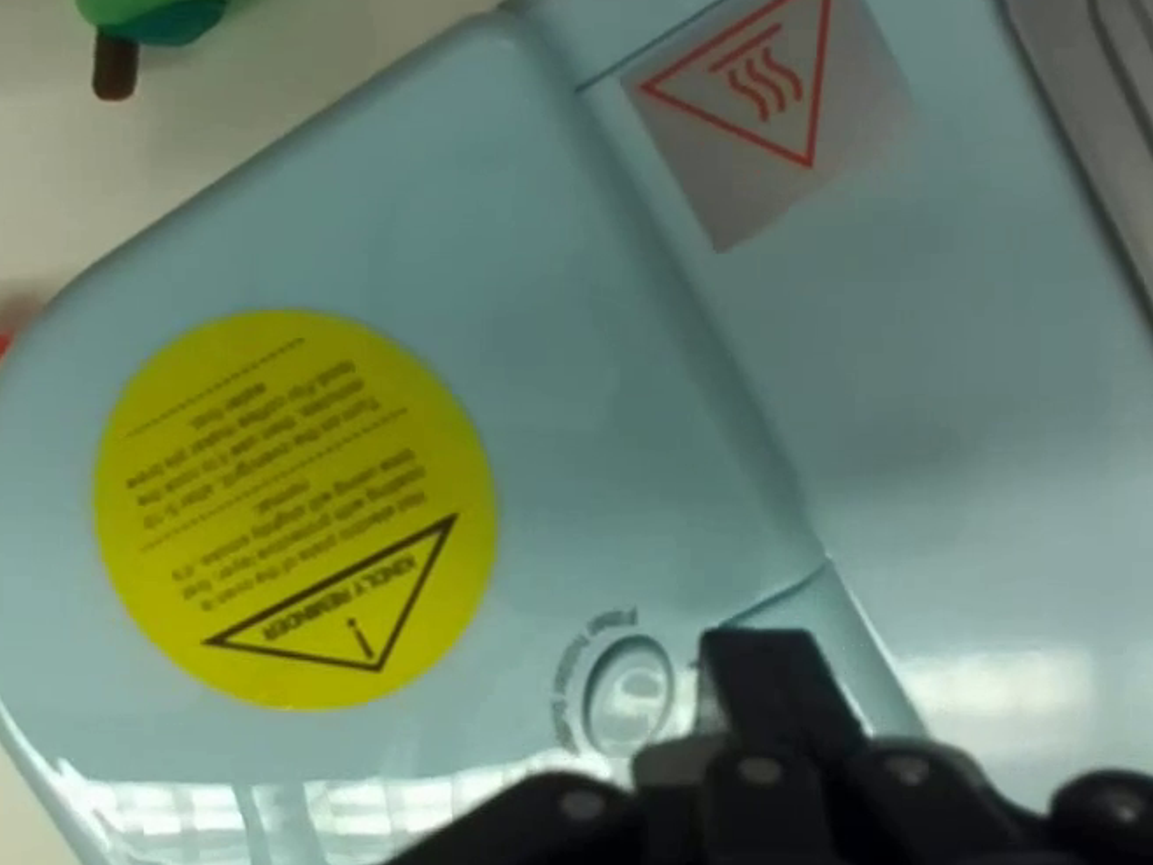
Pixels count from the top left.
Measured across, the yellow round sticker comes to 64 mm.
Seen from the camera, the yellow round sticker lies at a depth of 200 mm.
